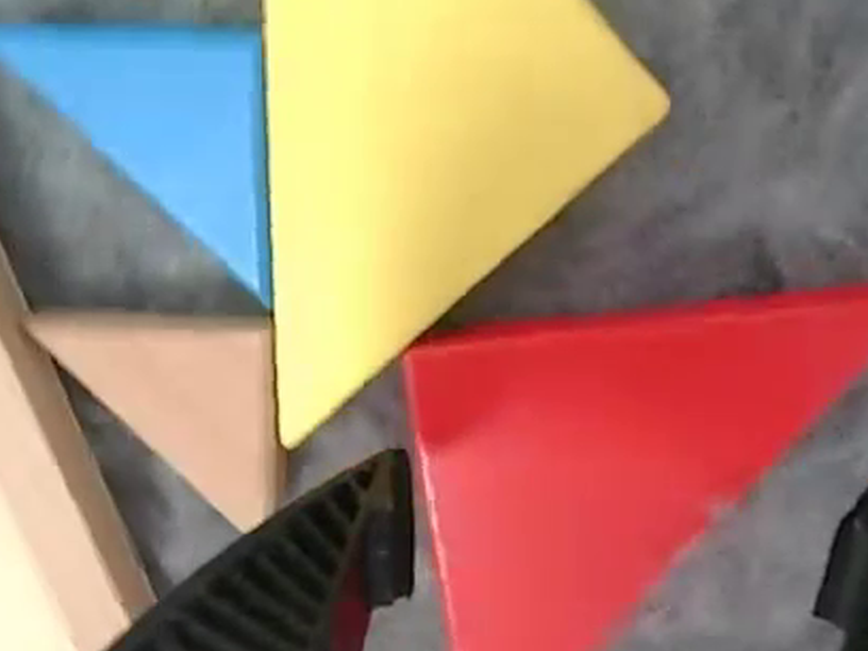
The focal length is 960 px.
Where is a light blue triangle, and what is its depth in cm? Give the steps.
Position in the image: (158, 130)
Edges: (120, 170), (251, 27)
Size in pixels = √((251 - 120)² + (170 - 27)²) = 194 px
True size ≈ 2.4 cm
Distance from the camera = focal length × true size / size in pixels = 960 × 2.4 / 194 = 11.9 cm
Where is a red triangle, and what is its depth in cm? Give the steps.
Position in the image: (615, 458)
Edges: (483, 326), (700, 533)
Size in pixels = √((700 - 483)² + (533 - 326)²) = 300 px
True size ≈ 4.2 cm
Distance from the camera = focal length × true size / size in pixels = 960 × 4.2 / 300 = 13.4 cm
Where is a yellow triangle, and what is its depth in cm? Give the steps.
Position in the image: (401, 94)
Edges: (268, 134), (659, 122)
Size in pixels = √((659 - 268)² + (134 - 122)²) = 391 px
True size ≈ 4.8 cm
Distance from the camera = focal length × true size / size in pixels = 960 × 4.8 / 391 = 11.8 cm
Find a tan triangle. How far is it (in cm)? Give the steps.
Position in the image: (181, 394)
Edges: (134, 430), (238, 318)
Size in pixels = √((238 - 134)² + (430 - 318)²) = 153 px
True size ≈ 2.2 cm
Distance from the camera = focal length × true size / size in pixels = 960 × 2.2 / 153 = 13.8 cm
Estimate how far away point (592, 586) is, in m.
0.14
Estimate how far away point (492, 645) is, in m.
0.14
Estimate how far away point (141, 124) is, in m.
0.12
